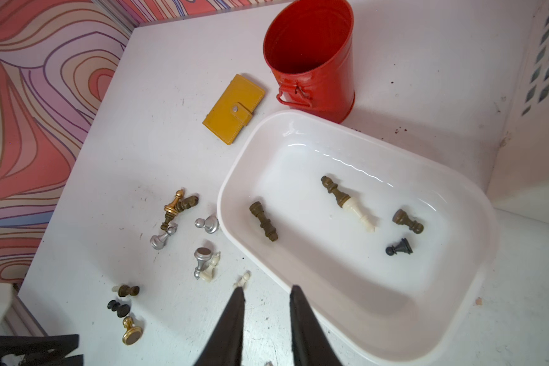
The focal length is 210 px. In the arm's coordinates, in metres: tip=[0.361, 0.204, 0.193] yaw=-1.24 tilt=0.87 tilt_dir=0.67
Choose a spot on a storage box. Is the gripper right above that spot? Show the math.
Storage box: at (337, 276)
Going straight down, the gripper lands at: (324, 272)
Error right in the picture ≈ 0.014 m
Error up in the picture ≈ -0.004 m
Picture right, in the arm's axes = (cos(yaw), sin(yaw)) = (cos(-1.24), sin(-1.24)) = (0.325, -0.946)
Picture up, in the arm's axes = (-sin(yaw), cos(yaw)) = (0.946, 0.325)
Move = error right × picture right + error up × picture up = 0.014 × (0.325, -0.946) + (-0.004) × (0.946, 0.325) = (0.001, -0.015) m
Target = tip + move = (0.361, 0.204) + (0.001, -0.015) = (0.362, 0.189) m
Distance to move = √(0.001² + (-0.015)²) = 0.015 m
Lined up (within 0.02 m)? 0.015 < 0.02, so yes
